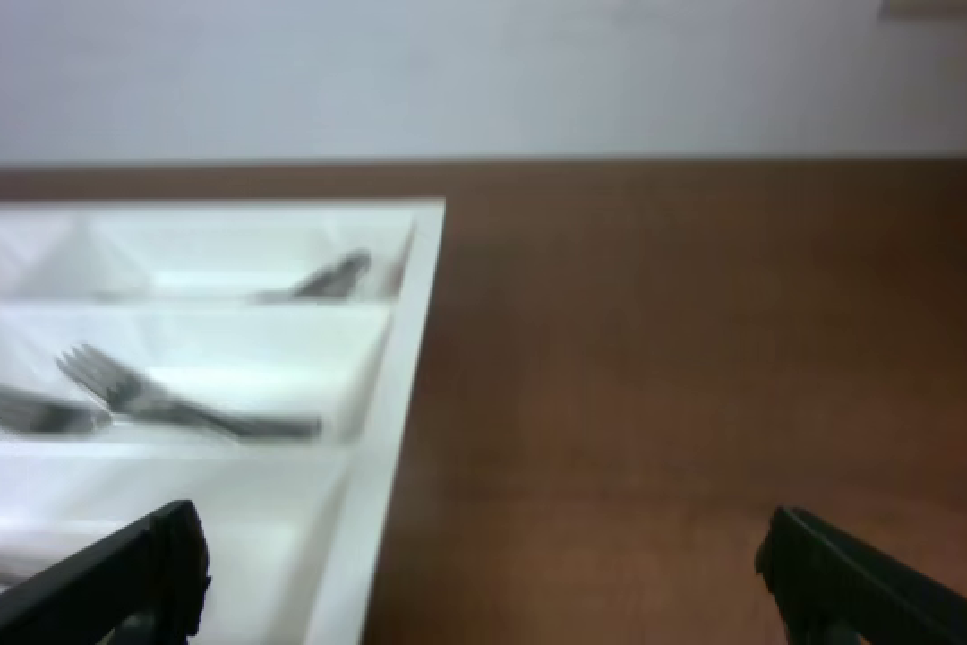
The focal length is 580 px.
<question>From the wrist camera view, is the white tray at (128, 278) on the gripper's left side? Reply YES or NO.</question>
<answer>YES</answer>
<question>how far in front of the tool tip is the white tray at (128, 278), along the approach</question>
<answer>about 33.1 cm</answer>
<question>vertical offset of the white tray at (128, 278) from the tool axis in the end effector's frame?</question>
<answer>7.9 cm down</answer>
